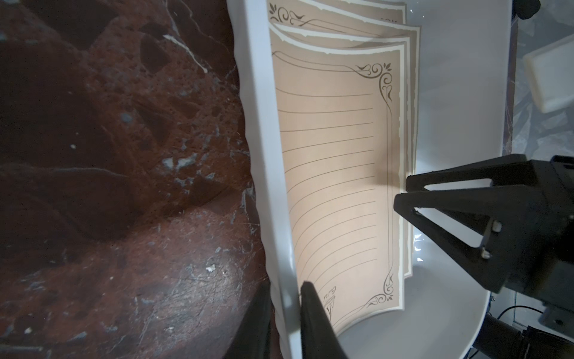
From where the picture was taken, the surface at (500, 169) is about 15.2 centimetres away.
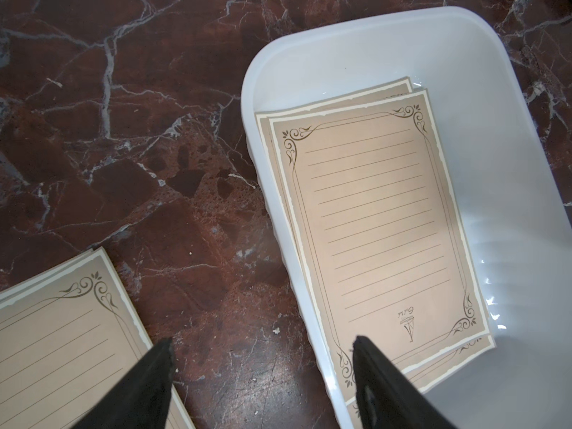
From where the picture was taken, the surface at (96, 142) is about 18.4 centimetres away.
